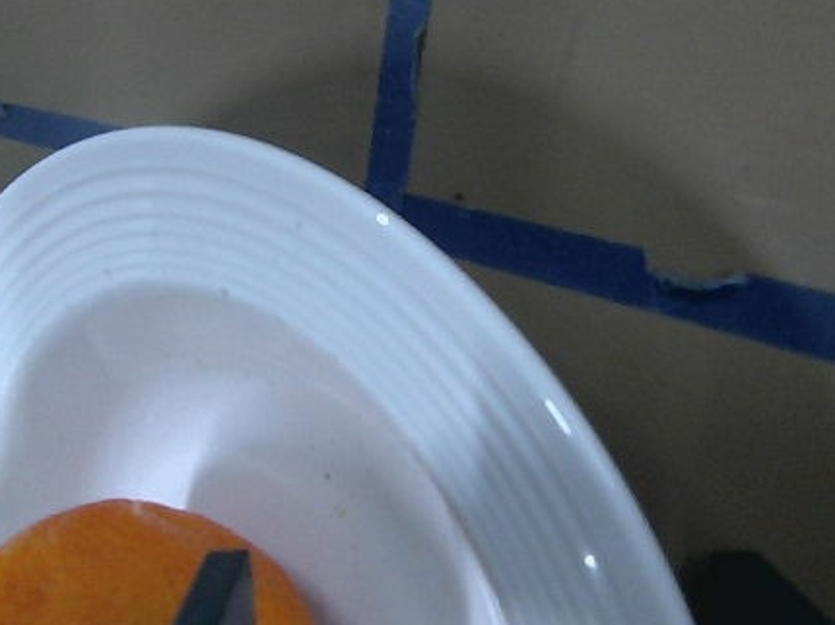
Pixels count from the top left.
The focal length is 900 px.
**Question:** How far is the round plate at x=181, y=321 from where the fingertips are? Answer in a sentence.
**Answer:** It's 3.0 inches.

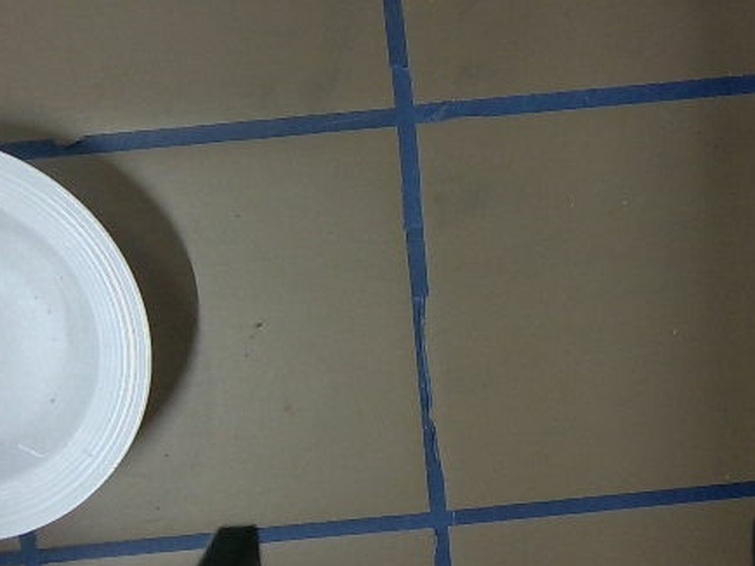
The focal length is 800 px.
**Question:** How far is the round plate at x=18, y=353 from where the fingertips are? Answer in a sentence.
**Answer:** It's 15.3 inches.

